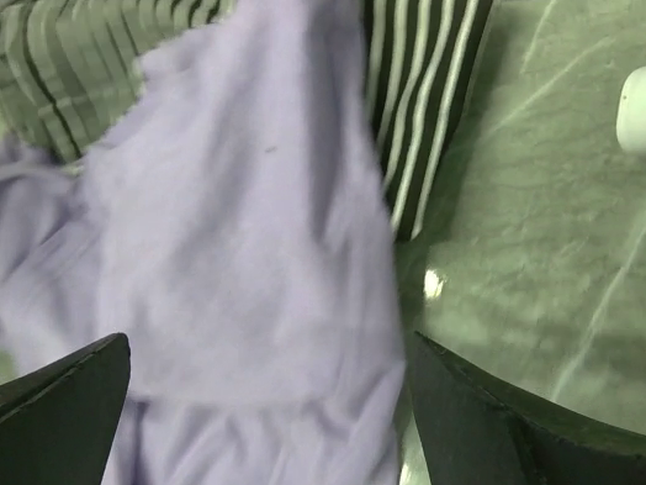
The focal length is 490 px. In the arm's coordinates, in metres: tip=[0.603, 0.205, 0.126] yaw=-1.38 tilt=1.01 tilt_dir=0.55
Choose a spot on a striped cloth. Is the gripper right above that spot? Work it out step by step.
Striped cloth: pixel (56, 53)
Spot straight below the gripper: (345, 335)
Gap right in the image ≈ -0.152 m
Gap up in the image ≈ 0.145 m
Image right, in the arm's axes = (cos(yaw), sin(yaw)) = (cos(-1.38), sin(-1.38)) = (0.190, -0.982)
Image up, in the arm's axes = (-sin(yaw), cos(yaw)) = (0.982, 0.190)
Move = gap right × image right + gap up × image up = -0.152 × (0.190, -0.982) + 0.145 × (0.982, 0.190) = (0.114, 0.177) m
New position = tip + move = (0.603, 0.205) + (0.114, 0.177) = (0.717, 0.382) m
Distance to move = √(0.114² + 0.177²) = 0.211 m
Lined up (within 0.02 m)? 0.211 ≥ 0.02, so no
